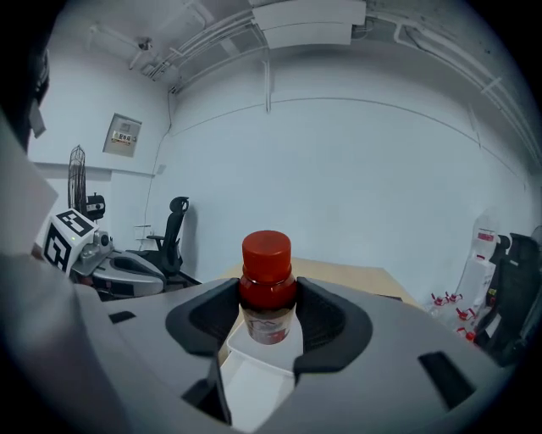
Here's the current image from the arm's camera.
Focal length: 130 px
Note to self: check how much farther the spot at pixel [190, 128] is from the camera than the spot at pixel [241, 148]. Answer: Approximately 25.8cm.
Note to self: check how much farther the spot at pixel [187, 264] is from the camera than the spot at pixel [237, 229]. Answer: Approximately 31.0cm.
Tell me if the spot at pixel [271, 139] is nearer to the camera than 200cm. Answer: Yes.
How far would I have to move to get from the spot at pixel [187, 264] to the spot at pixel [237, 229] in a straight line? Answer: Approximately 99.9cm.
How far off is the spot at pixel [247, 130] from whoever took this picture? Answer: Approximately 108.6cm.
